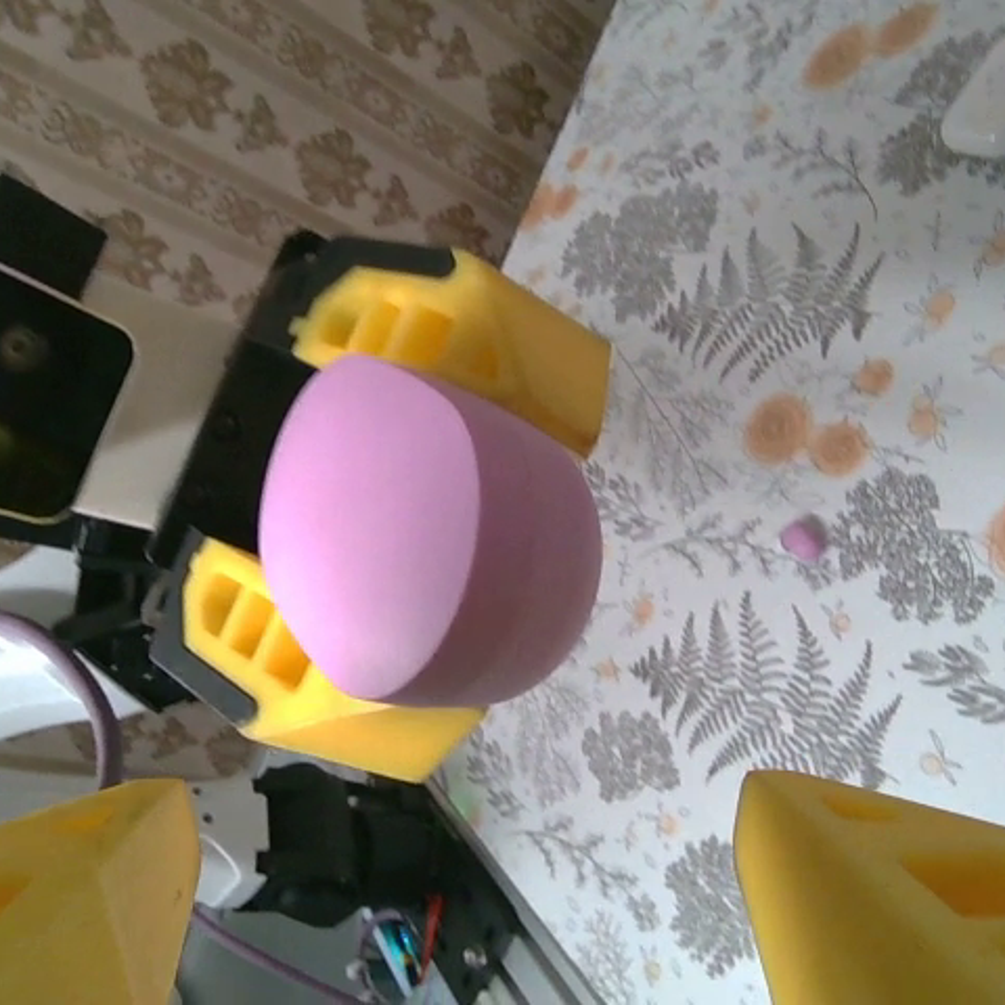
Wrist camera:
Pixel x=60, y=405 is 14.1 in above the table.
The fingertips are 12.4 in off the table.
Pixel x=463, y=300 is 12.3 in above the table.
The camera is 14.8 in above the table.
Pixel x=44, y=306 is 14.4 in above the table.
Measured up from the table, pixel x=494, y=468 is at 12.7 in.
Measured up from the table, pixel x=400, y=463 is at 12.9 in.
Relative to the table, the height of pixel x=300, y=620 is 12.9 in.
